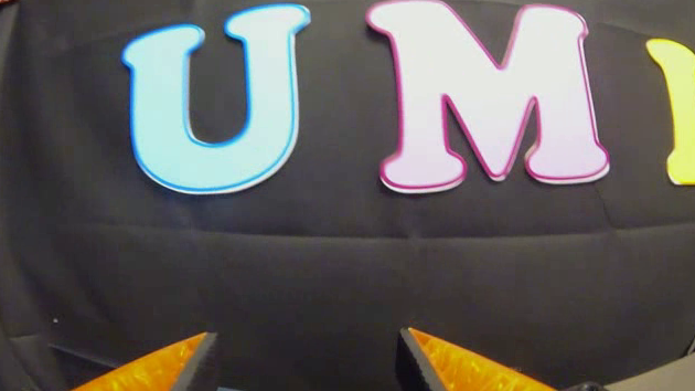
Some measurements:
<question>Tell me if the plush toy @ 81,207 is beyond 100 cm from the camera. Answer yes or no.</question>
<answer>I can't spot any plush toy.</answer>
<question>What's the depth of the spot at pixel 516,125 in this frame in cm? Reply in plain English.</question>
<answer>Close to 47.8 cm.</answer>
<question>Determine whether the black cloth wall @ 314,261 is positioned at a distance of less than 30 cm from the camera. Answer yes or no.</question>
<answer>no</answer>
